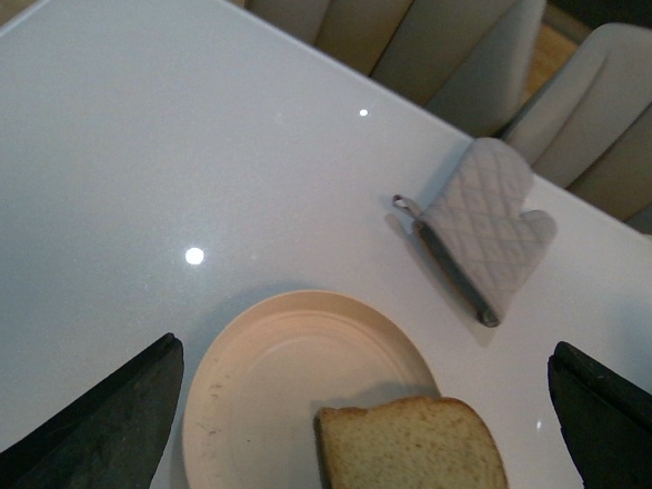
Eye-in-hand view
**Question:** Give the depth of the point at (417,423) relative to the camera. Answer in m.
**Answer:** About 0.346 metres.

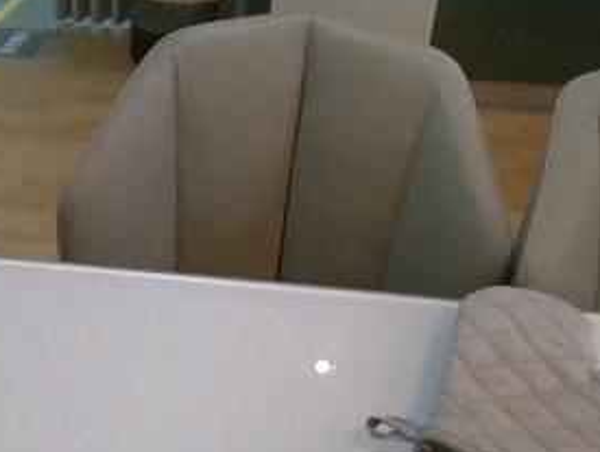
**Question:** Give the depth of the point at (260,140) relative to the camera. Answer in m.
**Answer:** About 0.904 metres.

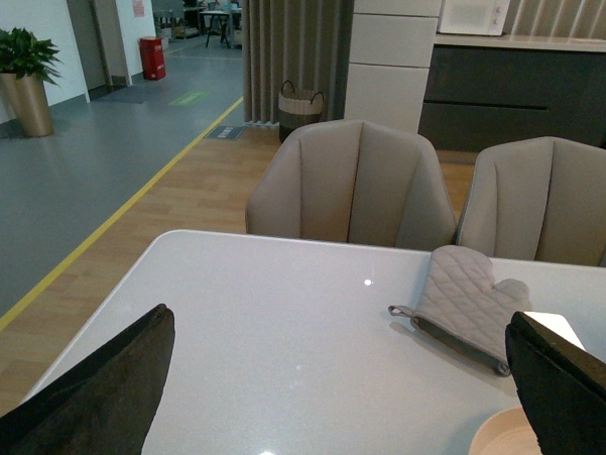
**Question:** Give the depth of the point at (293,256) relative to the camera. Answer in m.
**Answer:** About 0.766 metres.

